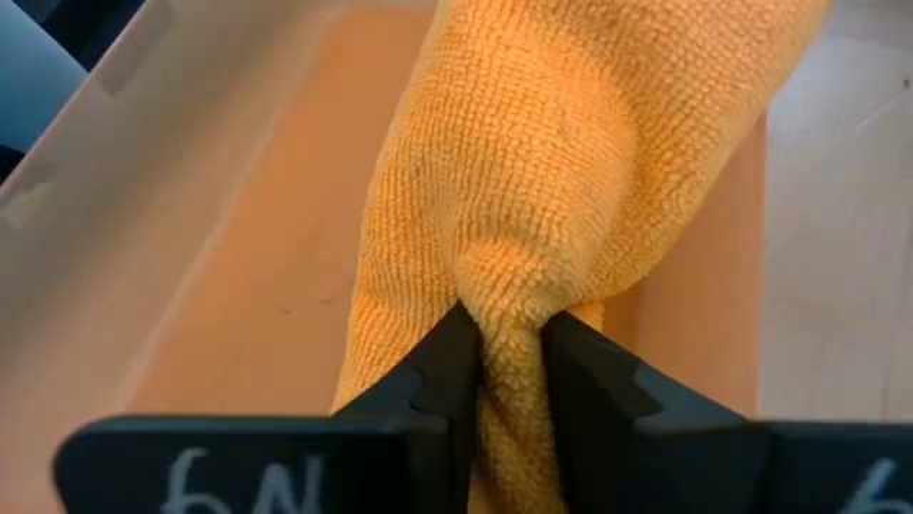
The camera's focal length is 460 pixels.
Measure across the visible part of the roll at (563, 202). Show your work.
Real size ≈ 7.2 cm
Opposite edges: (396, 116), (664, 255)
Size in the image = √((664 − 396)² + (255 − 116)²) = 302 px
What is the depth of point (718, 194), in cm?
17.0
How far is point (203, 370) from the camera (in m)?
0.161
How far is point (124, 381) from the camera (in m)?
0.162
